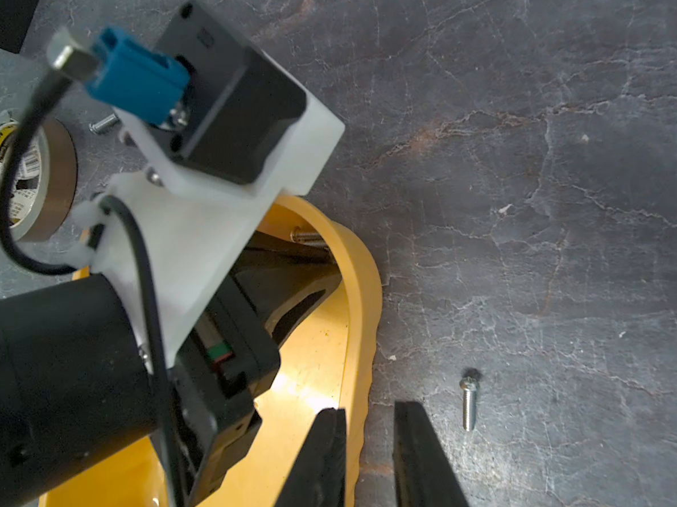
From the fingertips, the distance to the tape roll at x=42, y=195 comes to 12.6 inches.
The gap from the gripper tips to the screw at x=467, y=382 is around 4.3 inches.
